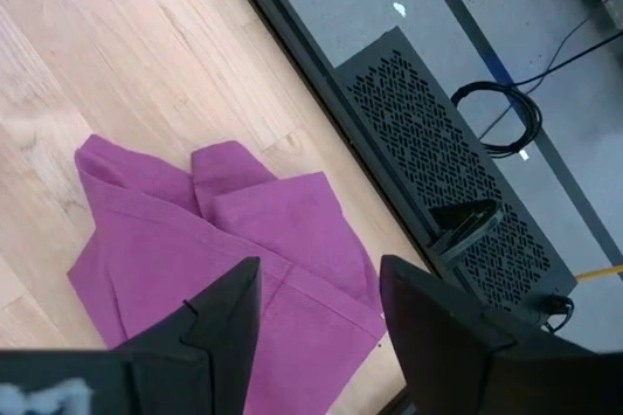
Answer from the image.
Prompt: Left or right of the gripper: the purple-magenta cloth at <225, 251>?
A. left
B. right
Response: A

Prompt: Guess how far the purple-magenta cloth at <225, 251> is from the lens.
A. 25cm
B. 12cm
C. 50cm
D. 99cm
Response: A

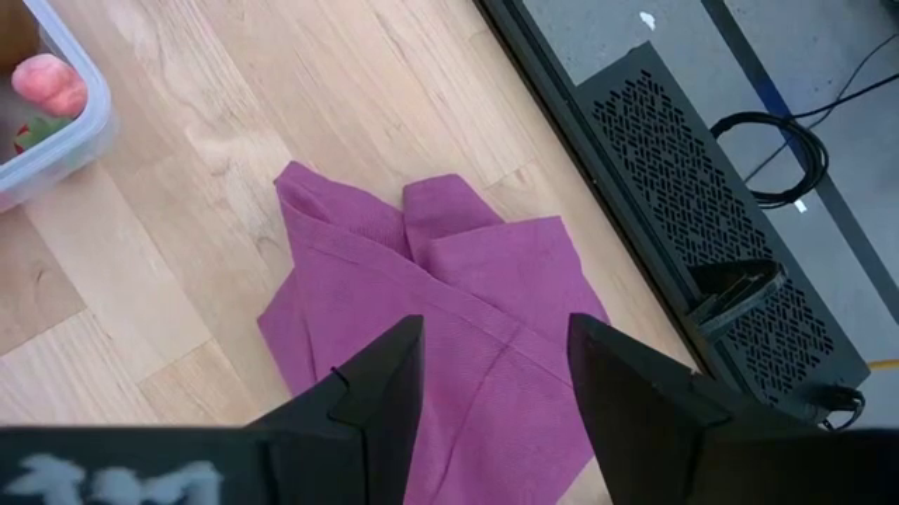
Prompt: Left or right of the gripper: the cloth at <450, 302>?
A. right
B. left
Response: B

Prompt: Guess how far the cloth at <450, 302> is from the lens.
A. 15cm
B. 25cm
C. 9cm
Response: B

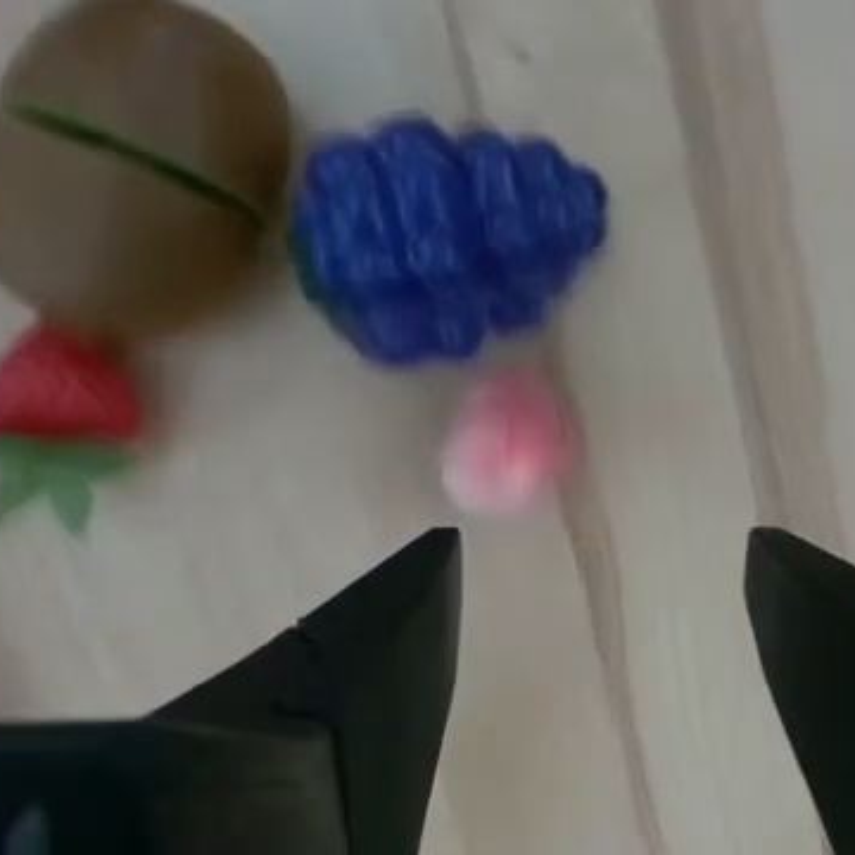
Prompt: Left or right of the gripper: the red strawberry at <55, 395>?
A. left
B. right
Response: A

Prompt: Guess how far the red strawberry at <55, 395> is from the lens.
A. 10cm
B. 15cm
C. 38cm
D. 24cm
Response: B

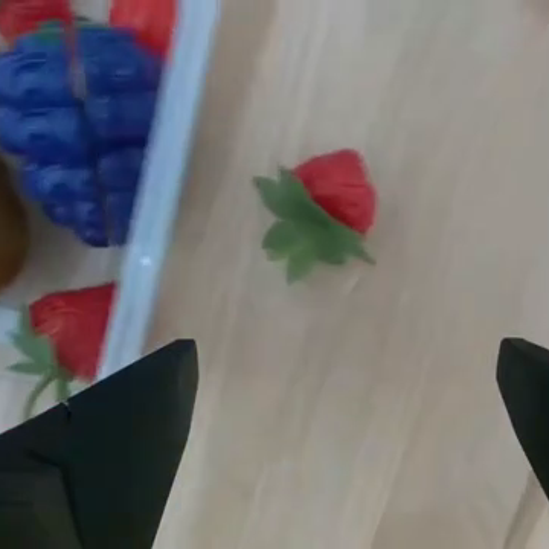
Prompt: Guess how far the small red toy strawberry at <324, 206> is from the lens.
A. 26cm
B. 15cm
Response: B

